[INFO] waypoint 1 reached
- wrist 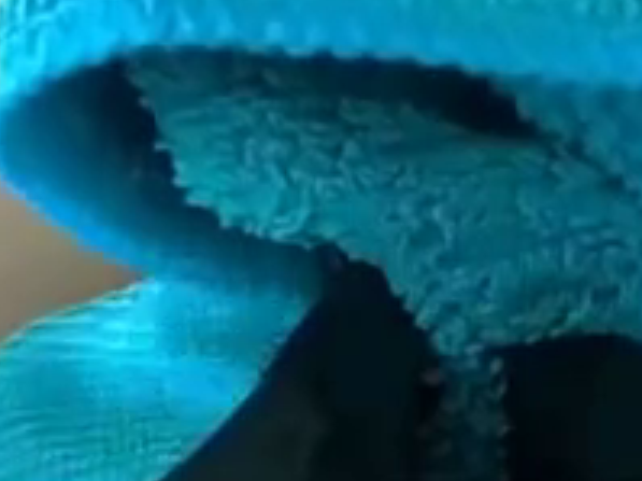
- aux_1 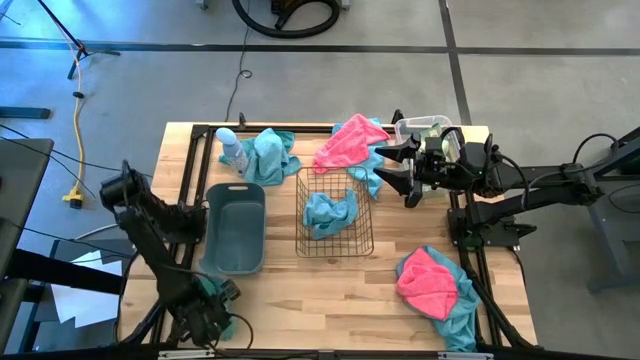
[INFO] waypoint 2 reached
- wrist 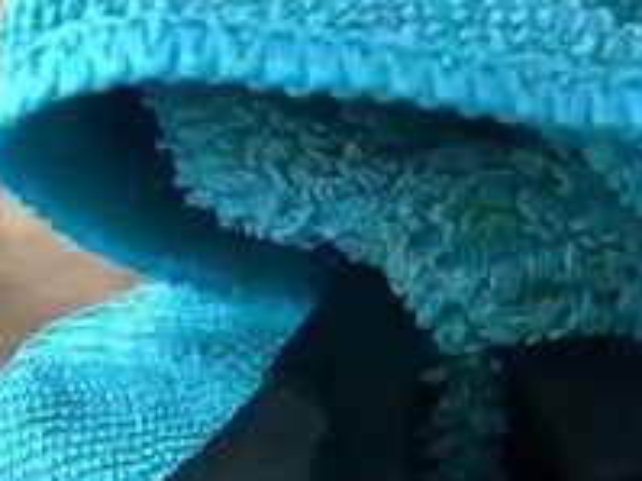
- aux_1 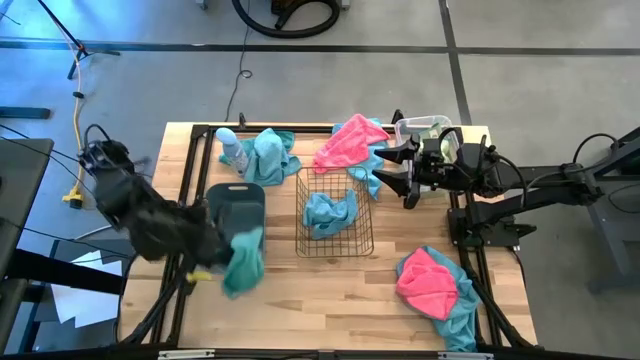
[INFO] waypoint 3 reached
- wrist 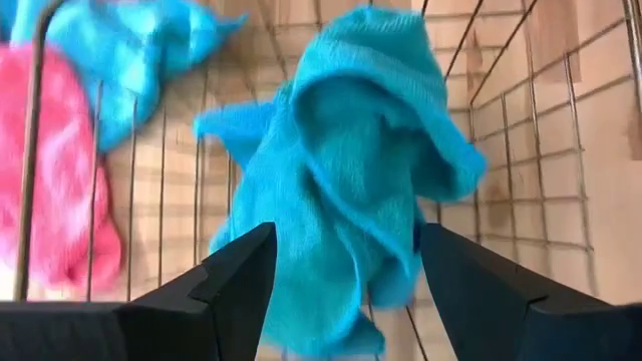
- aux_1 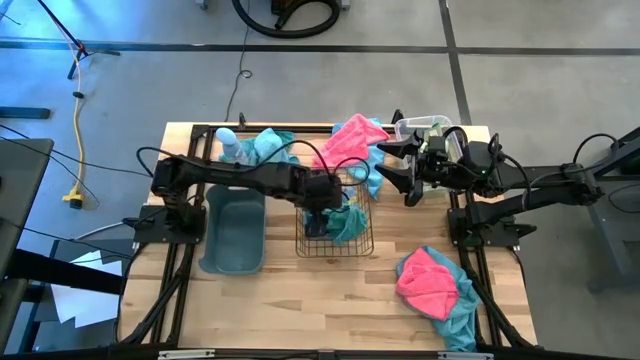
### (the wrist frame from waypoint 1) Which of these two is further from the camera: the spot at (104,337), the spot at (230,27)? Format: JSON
{"estimate": "spot at (104,337)"}

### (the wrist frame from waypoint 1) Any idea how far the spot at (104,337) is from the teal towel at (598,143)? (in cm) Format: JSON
{"estimate_cm": 7.6}

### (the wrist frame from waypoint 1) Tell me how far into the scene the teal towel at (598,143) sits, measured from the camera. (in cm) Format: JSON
{"estimate_cm": 8.2}

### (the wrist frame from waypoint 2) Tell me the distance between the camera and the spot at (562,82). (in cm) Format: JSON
{"estimate_cm": 7.7}

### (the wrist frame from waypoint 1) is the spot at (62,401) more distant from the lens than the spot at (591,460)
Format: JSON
{"estimate": true}

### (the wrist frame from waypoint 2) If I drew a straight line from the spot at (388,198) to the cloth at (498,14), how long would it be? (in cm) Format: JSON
{"estimate_cm": 1.8}

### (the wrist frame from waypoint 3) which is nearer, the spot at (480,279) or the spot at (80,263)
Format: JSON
{"estimate": "spot at (480,279)"}

